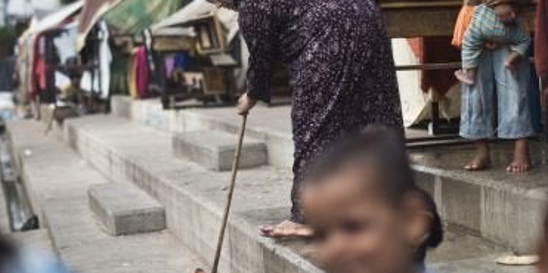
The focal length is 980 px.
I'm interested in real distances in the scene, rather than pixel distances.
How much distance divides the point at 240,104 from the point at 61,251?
2.23 meters

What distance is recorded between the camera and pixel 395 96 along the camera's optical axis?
4469 millimetres

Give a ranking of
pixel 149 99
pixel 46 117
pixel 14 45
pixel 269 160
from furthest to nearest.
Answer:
pixel 14 45 → pixel 46 117 → pixel 149 99 → pixel 269 160

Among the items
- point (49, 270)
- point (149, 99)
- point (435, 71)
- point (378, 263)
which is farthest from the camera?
point (149, 99)

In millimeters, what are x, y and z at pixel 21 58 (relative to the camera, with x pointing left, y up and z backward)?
(6458, 2002, -25225)

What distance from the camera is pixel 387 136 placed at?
1.92m

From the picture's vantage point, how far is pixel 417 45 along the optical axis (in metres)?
6.82

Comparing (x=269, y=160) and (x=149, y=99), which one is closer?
(x=269, y=160)

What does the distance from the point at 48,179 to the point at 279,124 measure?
3.35 metres

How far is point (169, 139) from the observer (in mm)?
10366

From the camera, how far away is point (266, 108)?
9.94 meters

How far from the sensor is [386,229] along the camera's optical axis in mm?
1750

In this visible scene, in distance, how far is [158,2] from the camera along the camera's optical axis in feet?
43.6

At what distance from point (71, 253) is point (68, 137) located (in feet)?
25.6

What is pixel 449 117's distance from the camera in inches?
257

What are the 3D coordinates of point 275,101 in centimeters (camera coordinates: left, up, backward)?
(-2, 38, -1065)

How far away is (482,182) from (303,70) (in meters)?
0.97

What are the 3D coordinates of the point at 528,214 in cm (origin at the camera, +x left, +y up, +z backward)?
(-105, -32, -407)

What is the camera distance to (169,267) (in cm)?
584

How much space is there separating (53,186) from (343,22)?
19.2ft

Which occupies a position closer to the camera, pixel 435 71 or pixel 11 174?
pixel 435 71

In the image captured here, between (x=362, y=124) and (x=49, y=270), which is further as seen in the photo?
(x=362, y=124)

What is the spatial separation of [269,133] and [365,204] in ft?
18.6
